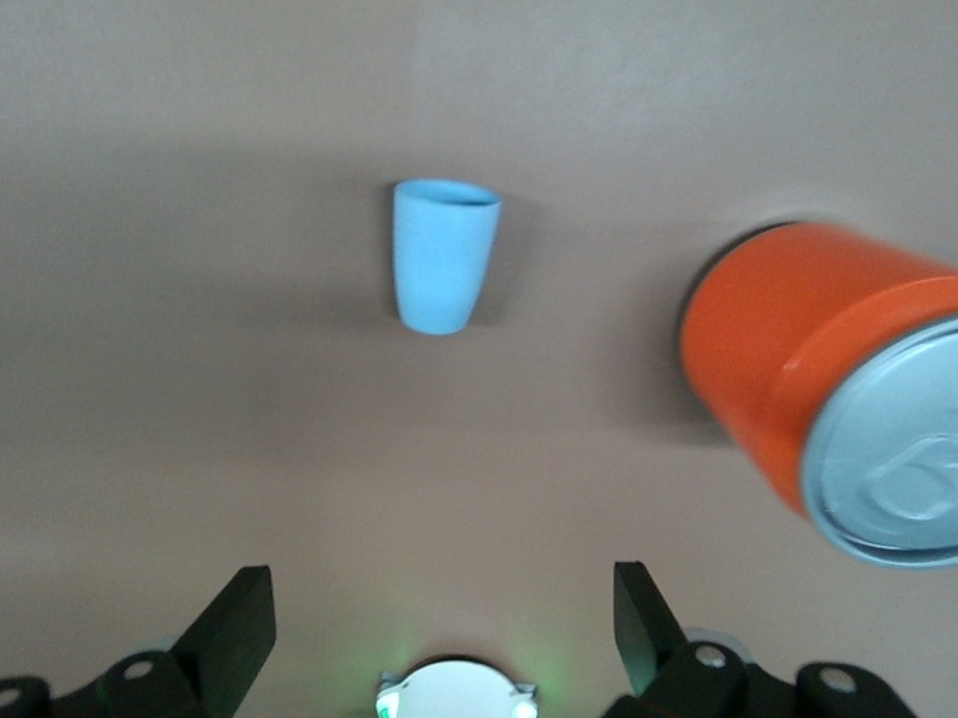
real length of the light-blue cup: 12.1 cm
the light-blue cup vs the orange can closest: the orange can
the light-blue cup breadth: 7.0 cm
